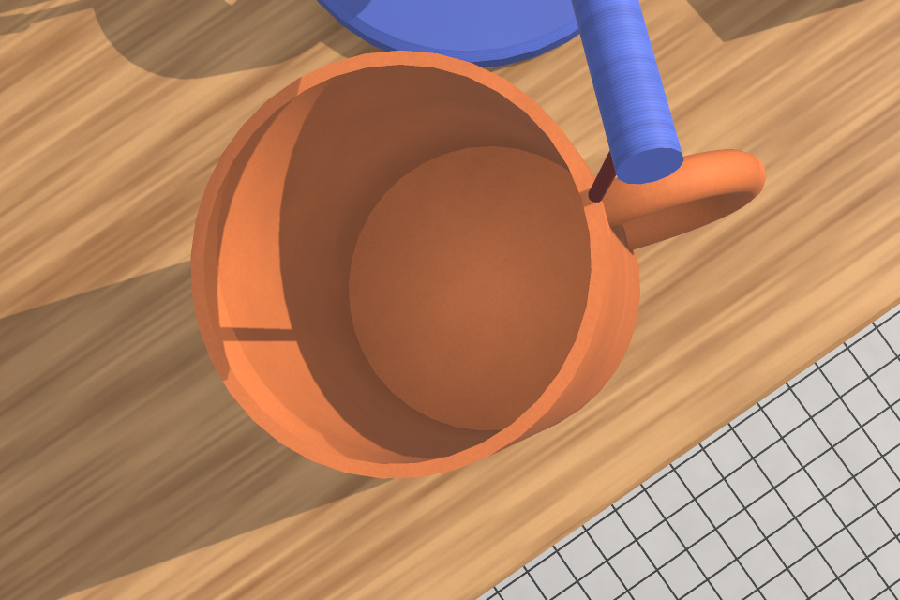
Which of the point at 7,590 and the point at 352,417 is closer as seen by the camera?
the point at 352,417

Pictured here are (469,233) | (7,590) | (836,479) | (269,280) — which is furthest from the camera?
(836,479)

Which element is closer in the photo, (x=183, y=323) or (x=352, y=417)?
(x=352, y=417)

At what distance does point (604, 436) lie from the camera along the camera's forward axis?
423mm

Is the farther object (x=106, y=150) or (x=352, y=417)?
(x=106, y=150)

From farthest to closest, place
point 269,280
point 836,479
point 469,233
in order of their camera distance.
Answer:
point 836,479 → point 469,233 → point 269,280

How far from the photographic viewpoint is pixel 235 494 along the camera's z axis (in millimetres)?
424

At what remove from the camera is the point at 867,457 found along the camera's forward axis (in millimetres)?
1347

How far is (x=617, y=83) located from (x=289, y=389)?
13.4cm

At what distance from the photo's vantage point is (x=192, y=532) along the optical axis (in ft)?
1.387

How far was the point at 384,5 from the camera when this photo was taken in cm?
42.5

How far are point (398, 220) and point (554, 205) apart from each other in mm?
47

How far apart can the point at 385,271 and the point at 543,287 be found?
0.047 meters

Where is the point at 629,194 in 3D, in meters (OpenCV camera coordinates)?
(0.038, -0.022, 0.269)

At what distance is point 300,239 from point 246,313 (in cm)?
4.3

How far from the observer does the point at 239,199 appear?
285 millimetres

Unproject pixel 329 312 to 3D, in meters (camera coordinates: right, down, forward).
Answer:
(-0.034, 0.004, 0.358)

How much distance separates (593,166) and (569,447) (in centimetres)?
9.6

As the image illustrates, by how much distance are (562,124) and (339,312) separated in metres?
0.116

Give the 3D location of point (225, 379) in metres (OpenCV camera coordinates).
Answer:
(-0.048, 0.017, 0.271)

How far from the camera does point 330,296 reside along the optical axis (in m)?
0.361

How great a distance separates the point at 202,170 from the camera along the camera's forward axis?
43.5 cm

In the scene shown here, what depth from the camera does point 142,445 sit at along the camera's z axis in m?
0.426
